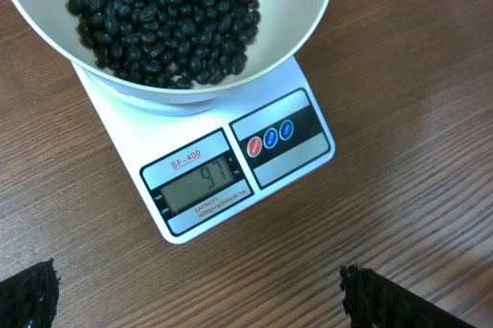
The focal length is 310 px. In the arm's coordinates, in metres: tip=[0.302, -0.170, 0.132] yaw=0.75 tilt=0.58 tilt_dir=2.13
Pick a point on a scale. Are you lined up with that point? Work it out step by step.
Scale: at (210, 160)
Where the gripper would land: (184, 238)
Gap right in the image ≈ 0.018 m
Gap up in the image ≈ 0.056 m
Image right, in the arm's axes = (cos(yaw), sin(yaw)) = (cos(0.75), sin(0.75)) = (0.732, 0.682)
Image up, in the arm's axes = (-sin(yaw), cos(yaw)) = (-0.682, 0.732)
Move = gap right × image right + gap up × image up = 0.018 × (0.732, 0.682) + 0.056 × (-0.682, 0.732) = (-0.025, 0.053) m
Goal = tip + move = (0.302, -0.170) + (-0.025, 0.053) = (0.277, -0.117) m
Length of the move = √((-0.025)² + 0.053²) = 0.059 m
Lined up (within 0.02 m)? 0.059 ≥ 0.02, so no
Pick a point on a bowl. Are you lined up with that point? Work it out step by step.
Bowl: at (290, 15)
Where the gripper would land: (184, 238)
Gap right in the image ≈ 0.057 m
Gap up in the image ≈ 0.136 m
Image right, in the arm's axes = (cos(yaw), sin(yaw)) = (cos(0.75), sin(0.75)) = (0.732, 0.682)
Image up, in the arm's axes = (-sin(yaw), cos(yaw)) = (-0.682, 0.732)
Move = gap right × image right + gap up × image up = 0.057 × (0.732, 0.682) + 0.136 × (-0.682, 0.732) = (-0.051, 0.138) m
Goal = tip + move = (0.302, -0.170) + (-0.051, 0.138) = (0.251, -0.032) m
Length of the move = √((-0.051)² + 0.138²) = 0.147 m
Lined up (within 0.02 m)? 0.147 ≥ 0.02, so no
